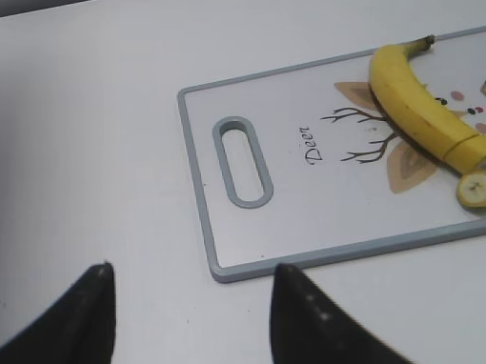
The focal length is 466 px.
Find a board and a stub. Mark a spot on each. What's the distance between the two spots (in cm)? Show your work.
Board: pixel (297, 218), depth ≈ 37.7 cm
Stub: pixel (472, 191), depth ≈ 35.8 cm
Difference across the image ≈ 13.1 cm
Depth difference = 37.7 − 35.8 = 1.9 cm
Total distance = √(difference across the image² + depth difference²) = √(13.1² + 1.9²) = 13.2 cm
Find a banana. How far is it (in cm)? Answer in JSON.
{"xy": [418, 104], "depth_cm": 39.1}
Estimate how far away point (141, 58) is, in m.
0.53
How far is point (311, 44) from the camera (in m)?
0.52
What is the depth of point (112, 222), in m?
0.40
